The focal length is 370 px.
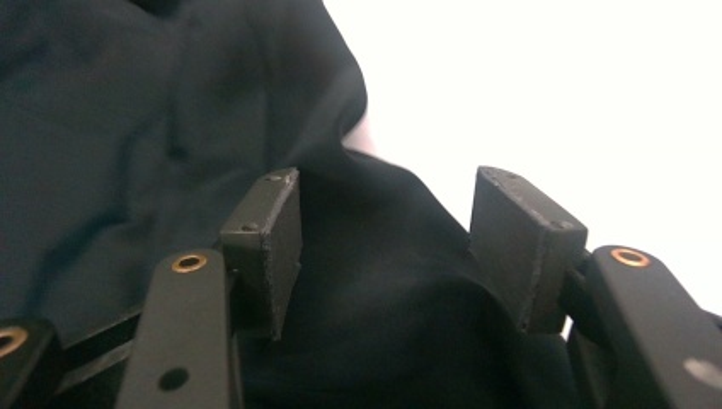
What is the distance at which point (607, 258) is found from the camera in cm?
6.9

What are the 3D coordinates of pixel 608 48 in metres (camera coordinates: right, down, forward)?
(0.102, -0.064, 0.151)

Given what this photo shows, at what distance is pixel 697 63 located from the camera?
14.2cm

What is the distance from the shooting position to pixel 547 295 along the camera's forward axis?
77 mm

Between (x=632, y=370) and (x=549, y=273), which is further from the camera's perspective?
(x=549, y=273)

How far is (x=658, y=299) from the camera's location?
0.06m

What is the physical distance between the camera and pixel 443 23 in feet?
0.56

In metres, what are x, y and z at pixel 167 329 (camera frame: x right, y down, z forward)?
(-0.029, 0.019, 0.056)

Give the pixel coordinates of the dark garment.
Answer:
(154,109)

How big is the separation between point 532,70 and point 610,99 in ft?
0.10

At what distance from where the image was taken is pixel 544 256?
74mm

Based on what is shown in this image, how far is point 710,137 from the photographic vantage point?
0.13 meters

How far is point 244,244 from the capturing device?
0.07 m

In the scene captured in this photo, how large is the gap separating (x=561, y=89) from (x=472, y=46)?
42 millimetres

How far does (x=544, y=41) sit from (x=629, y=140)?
0.181 feet

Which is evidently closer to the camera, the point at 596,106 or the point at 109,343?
the point at 109,343

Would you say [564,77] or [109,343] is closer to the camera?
[109,343]
